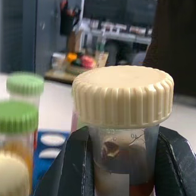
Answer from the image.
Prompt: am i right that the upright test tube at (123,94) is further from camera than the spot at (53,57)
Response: No.

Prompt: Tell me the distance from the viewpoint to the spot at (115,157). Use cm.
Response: About 7.5 centimeters.

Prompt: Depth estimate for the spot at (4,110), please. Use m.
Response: About 0.163 meters.

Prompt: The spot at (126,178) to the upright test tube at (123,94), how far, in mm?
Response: About 30 millimeters.

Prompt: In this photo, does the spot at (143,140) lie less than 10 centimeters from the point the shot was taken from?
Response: Yes.

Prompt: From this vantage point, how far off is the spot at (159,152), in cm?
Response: About 7.9 centimeters.

